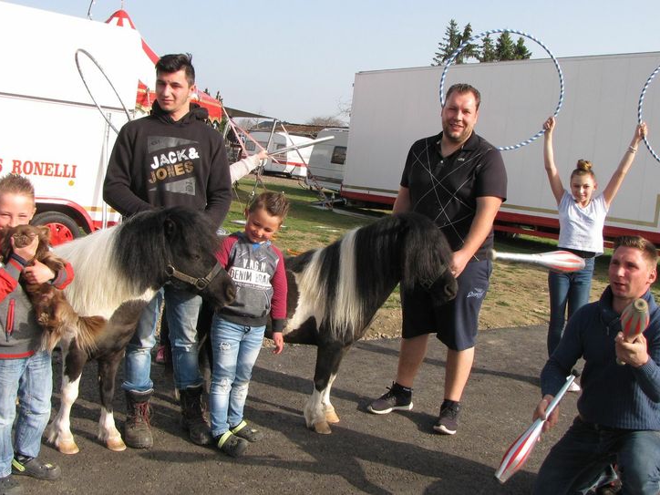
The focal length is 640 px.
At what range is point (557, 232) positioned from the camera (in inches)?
600

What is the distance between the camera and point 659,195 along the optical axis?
13.3 metres

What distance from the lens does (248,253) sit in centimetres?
364

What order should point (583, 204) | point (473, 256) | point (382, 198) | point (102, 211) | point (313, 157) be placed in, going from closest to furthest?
point (473, 256), point (583, 204), point (102, 211), point (382, 198), point (313, 157)

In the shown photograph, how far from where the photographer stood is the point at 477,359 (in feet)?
20.2

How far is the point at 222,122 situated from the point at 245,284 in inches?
1024

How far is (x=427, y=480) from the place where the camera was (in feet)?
11.8

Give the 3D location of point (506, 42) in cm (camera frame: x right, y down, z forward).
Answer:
(1213, -1410, 4379)

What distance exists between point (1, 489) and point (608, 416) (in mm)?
2879

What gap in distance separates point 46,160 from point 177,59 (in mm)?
5031

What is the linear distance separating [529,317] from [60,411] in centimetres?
628

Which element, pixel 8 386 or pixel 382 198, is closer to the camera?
pixel 8 386

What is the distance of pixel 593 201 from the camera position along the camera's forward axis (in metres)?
5.53

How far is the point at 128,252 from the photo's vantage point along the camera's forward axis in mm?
3352

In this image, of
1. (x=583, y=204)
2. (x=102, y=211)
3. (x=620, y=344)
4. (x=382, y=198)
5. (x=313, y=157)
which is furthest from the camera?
(x=313, y=157)

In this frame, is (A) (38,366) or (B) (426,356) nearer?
(A) (38,366)

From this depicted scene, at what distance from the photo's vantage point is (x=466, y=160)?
4.10 metres

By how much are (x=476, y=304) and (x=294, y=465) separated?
1.59 meters

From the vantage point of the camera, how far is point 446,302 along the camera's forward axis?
4.02 meters

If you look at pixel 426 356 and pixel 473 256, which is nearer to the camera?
pixel 473 256

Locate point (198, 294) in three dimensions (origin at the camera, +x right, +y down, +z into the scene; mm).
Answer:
(-723, 260, 3488)

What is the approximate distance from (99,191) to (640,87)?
36.6 feet

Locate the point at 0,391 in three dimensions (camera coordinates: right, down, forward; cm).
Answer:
(-150, 66, 290)
